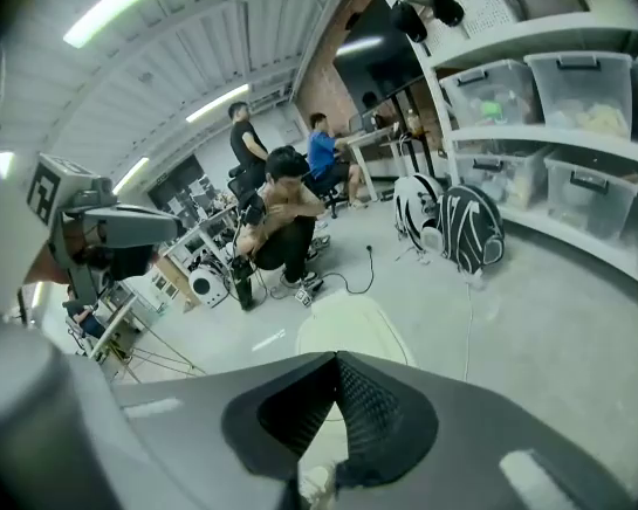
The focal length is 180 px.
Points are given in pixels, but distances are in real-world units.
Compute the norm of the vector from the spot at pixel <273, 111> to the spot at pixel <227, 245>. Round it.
439 cm

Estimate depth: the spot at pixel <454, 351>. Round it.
49 cm

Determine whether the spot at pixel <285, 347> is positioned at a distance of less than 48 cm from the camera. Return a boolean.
False

